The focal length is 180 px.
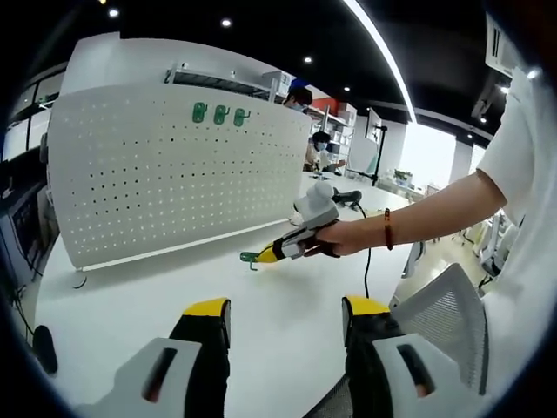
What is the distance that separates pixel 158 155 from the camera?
0.952 ft

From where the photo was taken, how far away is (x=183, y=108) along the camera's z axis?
0.933 ft

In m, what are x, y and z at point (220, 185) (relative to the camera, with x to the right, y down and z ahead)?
(-0.150, -0.066, 0.424)

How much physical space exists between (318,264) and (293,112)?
17.00 inches

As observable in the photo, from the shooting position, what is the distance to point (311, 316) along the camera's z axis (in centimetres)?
28.8

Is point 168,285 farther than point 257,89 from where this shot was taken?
No

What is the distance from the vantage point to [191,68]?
1812 millimetres

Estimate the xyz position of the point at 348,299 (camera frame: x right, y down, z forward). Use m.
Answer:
(0.040, 0.052, 0.098)

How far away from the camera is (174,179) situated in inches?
13.21

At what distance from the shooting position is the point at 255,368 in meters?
0.18

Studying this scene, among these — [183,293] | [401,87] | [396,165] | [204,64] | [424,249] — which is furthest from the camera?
[396,165]

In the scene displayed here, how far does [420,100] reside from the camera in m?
2.82

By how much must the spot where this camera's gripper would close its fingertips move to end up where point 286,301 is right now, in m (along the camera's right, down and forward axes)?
(0.010, 0.114, 0.192)

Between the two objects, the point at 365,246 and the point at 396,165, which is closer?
the point at 365,246

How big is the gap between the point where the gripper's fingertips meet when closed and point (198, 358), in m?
0.08

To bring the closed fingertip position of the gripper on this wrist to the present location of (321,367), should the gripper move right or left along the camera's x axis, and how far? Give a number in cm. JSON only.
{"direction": "right", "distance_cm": 5.8}

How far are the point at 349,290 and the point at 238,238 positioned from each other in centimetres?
32.0

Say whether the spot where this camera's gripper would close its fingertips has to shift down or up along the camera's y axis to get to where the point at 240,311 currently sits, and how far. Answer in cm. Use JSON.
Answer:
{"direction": "down", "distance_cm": 11.7}

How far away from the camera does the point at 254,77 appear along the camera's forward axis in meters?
2.59

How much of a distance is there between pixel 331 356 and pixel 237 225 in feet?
1.33

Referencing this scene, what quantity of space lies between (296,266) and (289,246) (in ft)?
0.39

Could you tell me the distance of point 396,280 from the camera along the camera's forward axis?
401 mm

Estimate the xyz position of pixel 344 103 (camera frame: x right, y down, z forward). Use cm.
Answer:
(170.4, -306.0, 426.2)

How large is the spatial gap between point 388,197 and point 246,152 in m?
1.45

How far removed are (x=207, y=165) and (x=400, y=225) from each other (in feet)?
1.35

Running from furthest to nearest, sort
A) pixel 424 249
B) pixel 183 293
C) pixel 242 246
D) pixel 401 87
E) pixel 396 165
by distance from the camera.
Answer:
pixel 396 165 → pixel 401 87 → pixel 424 249 → pixel 242 246 → pixel 183 293

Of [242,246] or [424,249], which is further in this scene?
[424,249]
